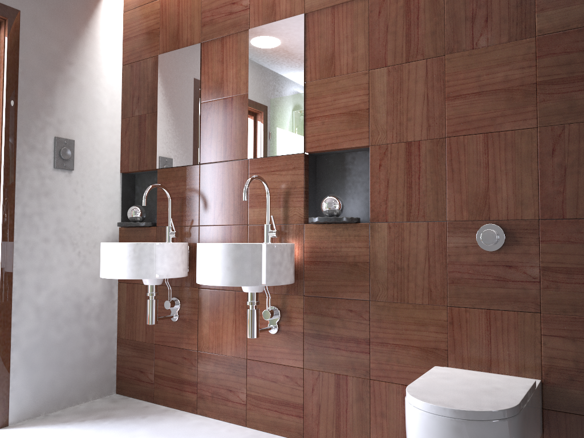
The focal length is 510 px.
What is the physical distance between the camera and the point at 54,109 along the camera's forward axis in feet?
8.58

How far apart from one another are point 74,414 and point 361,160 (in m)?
1.90

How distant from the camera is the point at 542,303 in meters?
1.71

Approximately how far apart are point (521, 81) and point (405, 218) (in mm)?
636

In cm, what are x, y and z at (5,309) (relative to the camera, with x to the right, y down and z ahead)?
(-135, 43, 238)

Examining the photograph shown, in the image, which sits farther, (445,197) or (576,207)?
(445,197)

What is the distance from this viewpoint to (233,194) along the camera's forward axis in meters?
2.48

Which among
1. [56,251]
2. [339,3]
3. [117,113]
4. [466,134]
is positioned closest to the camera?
[466,134]

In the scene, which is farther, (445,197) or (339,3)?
(339,3)

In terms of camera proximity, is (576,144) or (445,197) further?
(445,197)

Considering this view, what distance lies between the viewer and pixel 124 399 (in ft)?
9.17

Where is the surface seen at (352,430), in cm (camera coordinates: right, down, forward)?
(25, 87, 208)

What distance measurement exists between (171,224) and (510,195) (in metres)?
1.64

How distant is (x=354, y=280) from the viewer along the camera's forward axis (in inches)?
82.8

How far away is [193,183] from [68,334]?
1029 millimetres

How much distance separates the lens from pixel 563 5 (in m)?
1.71

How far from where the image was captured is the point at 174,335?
265cm

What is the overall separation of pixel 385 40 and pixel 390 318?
1.13 m

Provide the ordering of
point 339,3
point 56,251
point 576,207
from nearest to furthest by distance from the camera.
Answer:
1. point 576,207
2. point 339,3
3. point 56,251

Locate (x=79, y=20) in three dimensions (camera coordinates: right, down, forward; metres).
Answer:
(-1.15, -1.08, 2.75)

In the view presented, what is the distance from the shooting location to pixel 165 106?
276 cm

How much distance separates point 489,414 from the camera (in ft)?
4.32

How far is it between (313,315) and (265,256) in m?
0.41
